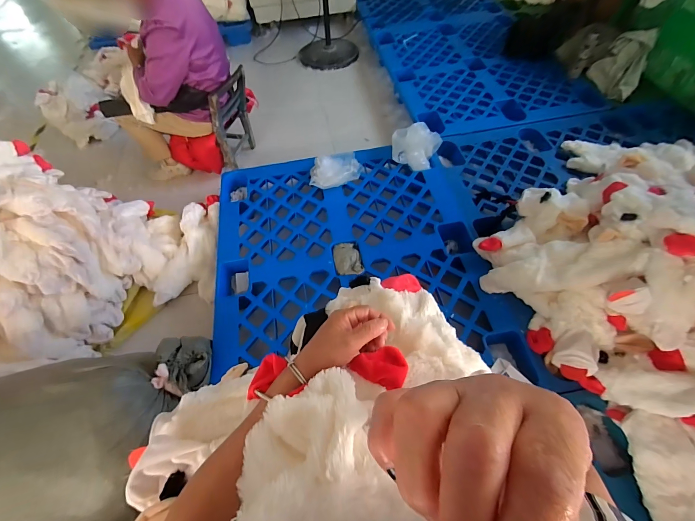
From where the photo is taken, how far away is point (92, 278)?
1198 millimetres

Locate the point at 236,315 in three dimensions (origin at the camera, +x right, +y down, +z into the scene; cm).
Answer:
(-38.2, 19.0, 112.0)

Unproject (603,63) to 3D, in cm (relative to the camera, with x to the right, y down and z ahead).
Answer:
(154.6, -119.2, 196.1)

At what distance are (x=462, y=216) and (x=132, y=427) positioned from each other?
1.247m

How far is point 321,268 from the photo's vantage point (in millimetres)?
1210

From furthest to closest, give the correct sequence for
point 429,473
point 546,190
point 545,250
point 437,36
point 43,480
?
point 437,36, point 546,190, point 545,250, point 43,480, point 429,473

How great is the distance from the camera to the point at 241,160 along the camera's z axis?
2.032 metres

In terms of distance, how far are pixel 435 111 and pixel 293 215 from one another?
1036 millimetres

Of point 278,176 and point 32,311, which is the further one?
point 278,176

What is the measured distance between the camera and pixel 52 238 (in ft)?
3.617

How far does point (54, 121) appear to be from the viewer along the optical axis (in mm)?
1862

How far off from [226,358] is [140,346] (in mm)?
408

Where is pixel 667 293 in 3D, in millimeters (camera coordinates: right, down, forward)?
(822, 86, 833)

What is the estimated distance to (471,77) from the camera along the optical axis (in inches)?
78.80

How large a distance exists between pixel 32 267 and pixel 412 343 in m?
1.273

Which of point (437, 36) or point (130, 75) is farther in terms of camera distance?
point (437, 36)

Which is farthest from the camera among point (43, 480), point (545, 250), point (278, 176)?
point (278, 176)

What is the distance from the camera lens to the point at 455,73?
202.4 centimetres

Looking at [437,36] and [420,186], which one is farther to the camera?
[437,36]

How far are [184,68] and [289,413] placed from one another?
1.380 meters

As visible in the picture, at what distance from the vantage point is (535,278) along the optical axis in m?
1.002

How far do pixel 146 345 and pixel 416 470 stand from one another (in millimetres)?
1343

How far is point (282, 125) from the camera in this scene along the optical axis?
6.915ft
